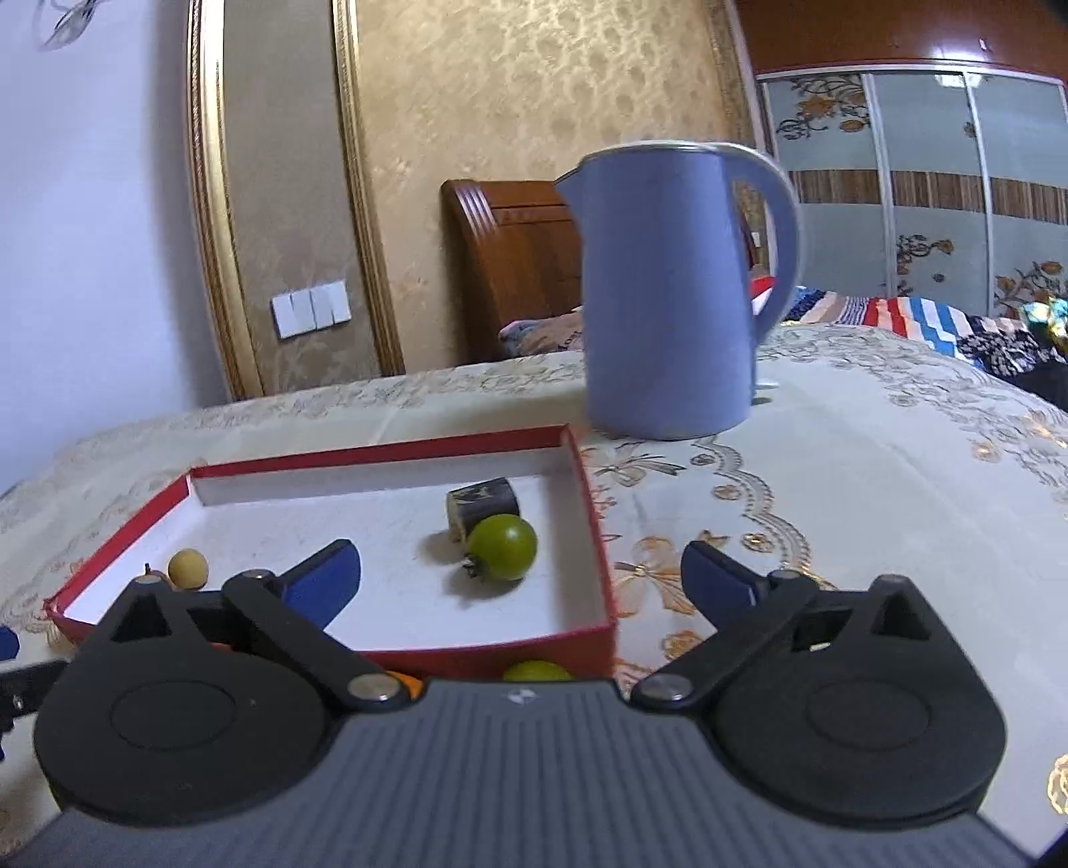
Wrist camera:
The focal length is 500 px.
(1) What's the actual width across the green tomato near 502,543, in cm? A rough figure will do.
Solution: I'd say 3 cm.
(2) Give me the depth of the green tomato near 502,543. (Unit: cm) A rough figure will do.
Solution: 23 cm from the camera.
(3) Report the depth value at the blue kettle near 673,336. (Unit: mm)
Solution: Looks like 358 mm.
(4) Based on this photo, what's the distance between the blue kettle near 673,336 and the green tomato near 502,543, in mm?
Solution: I get 215 mm.
